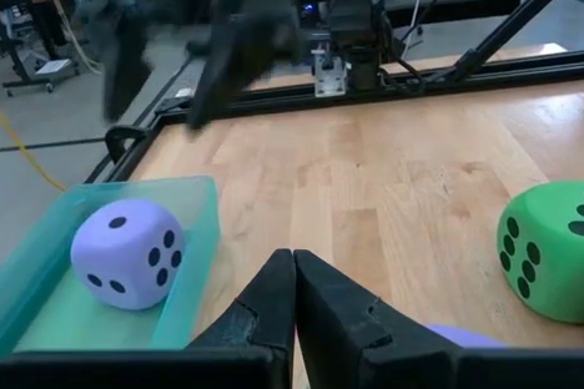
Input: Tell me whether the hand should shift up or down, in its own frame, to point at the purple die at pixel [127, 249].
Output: down
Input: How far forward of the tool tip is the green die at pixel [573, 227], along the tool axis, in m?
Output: 0.151 metres
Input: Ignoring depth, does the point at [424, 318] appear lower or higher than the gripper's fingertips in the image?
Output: lower
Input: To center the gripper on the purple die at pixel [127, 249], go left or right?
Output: left
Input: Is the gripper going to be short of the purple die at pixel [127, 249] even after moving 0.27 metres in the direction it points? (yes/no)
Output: no
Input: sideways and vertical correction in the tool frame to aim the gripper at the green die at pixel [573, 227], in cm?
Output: right by 20.6 centimetres; down by 6.0 centimetres
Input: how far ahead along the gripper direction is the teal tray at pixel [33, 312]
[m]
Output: 0.234 metres
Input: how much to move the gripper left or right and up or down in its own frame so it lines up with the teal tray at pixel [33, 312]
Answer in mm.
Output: left by 229 millimetres; down by 191 millimetres
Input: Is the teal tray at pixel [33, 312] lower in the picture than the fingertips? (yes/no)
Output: yes
